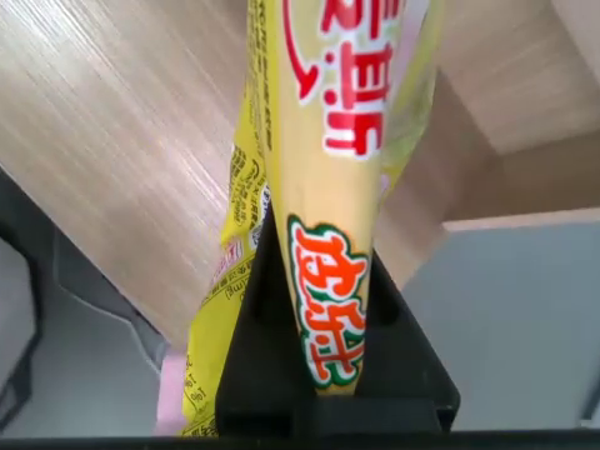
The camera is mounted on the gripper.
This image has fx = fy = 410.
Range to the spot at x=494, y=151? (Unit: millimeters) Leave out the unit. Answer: 538
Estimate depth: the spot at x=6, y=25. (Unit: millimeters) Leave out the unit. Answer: 341
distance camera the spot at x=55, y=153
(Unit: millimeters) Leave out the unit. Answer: 350
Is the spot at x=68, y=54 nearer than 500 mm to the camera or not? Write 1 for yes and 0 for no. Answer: 1
